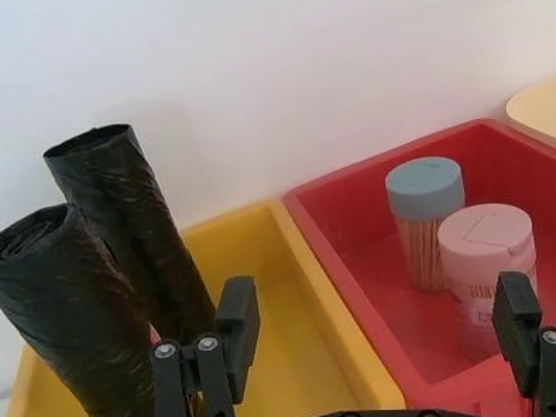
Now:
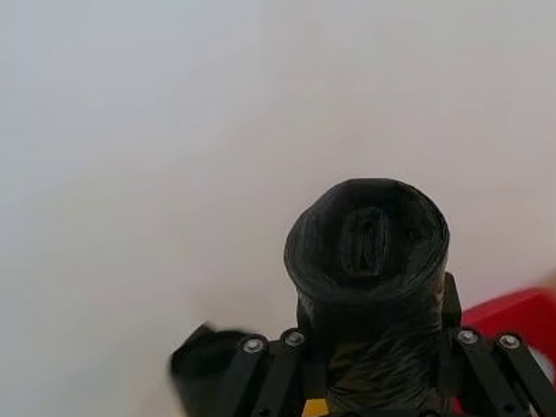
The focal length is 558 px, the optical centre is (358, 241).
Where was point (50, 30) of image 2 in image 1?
out of view
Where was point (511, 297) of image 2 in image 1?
[452, 129]
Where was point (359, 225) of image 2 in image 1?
moved
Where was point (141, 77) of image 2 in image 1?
out of view
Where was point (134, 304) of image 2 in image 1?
[47, 131]
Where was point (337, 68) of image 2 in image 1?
out of view
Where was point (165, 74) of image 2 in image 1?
out of view
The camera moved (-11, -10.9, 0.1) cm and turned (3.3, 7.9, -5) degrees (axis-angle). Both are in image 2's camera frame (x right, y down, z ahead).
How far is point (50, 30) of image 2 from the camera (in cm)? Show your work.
In image 1: out of view, so can't triangulate
Estimated depth ≈ 25.1 cm
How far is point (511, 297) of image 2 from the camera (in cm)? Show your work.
In image 1: (452, 129)
Lens distortion: small
With the camera's turn undone = (452, 129) rotated by (-3.3, -7.9, 5) degrees = (382, 169)
Parallax in x = 382 − 511 = -129 px
Pixels from centre = 382 − 358 = 24 px
Depth = (focal length × move right − pixels from centre × move ahead) / parallax = (558 × (-11) − 24 × 0.1) / (-129) = (-6138 − 2.4) / (-129) = -6140.4 / (-129) = 47.6 cm
